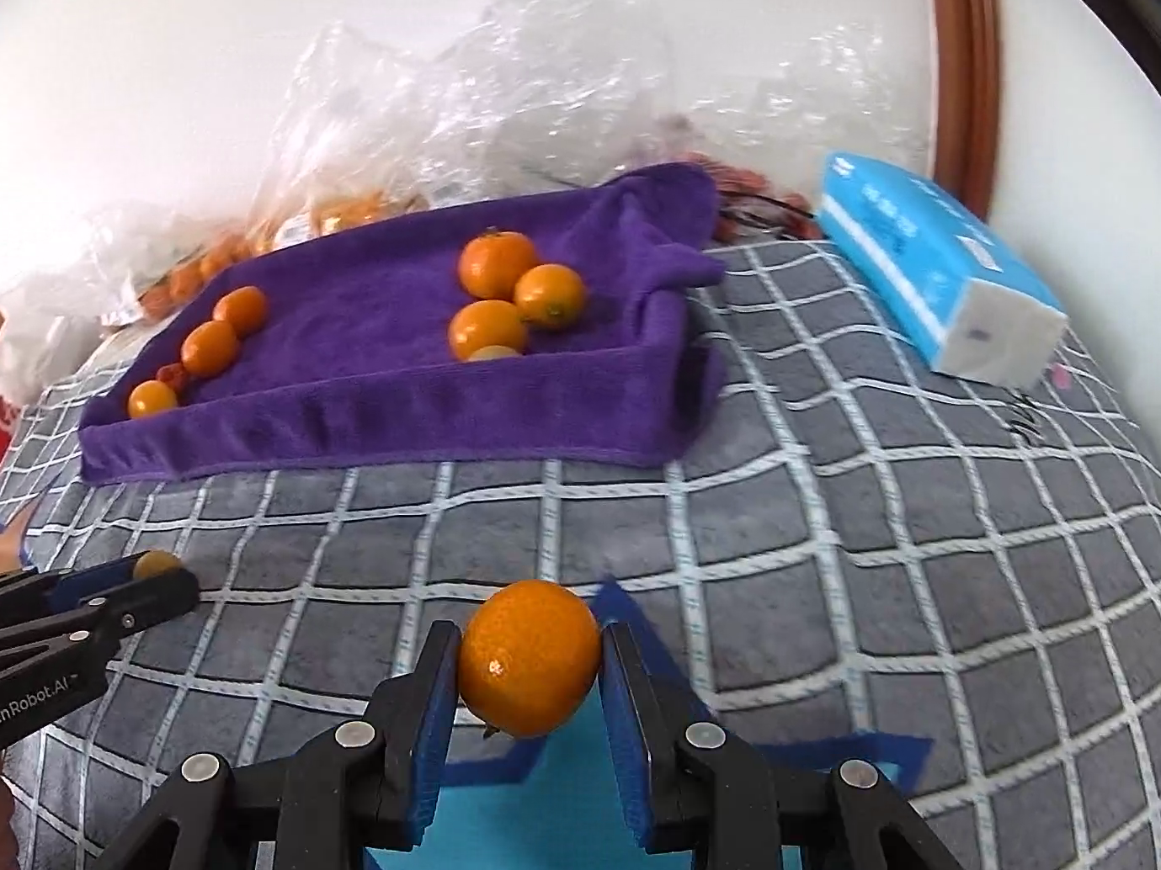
Which side edge, left or right, could the blue tissue pack reach only after the longer sideways trip?
left
From the camera's spot, on which side of the orange mandarin at (529, 658) should I tell someone to look for the blue tissue pack, right or left?
right
If the only one of the orange mandarin at (529, 658) and the blue tissue pack left unmoved is the one nearest the lens, is the orange mandarin at (529, 658) left unmoved?
yes
Panning which way, left or right, would be a mistake if you want the tray at (386, 430) centred in the shot?
right
When handing tools across in bottom-to-top image order, which of the orange mandarin at (529, 658) or the blue tissue pack passes over last?
the blue tissue pack
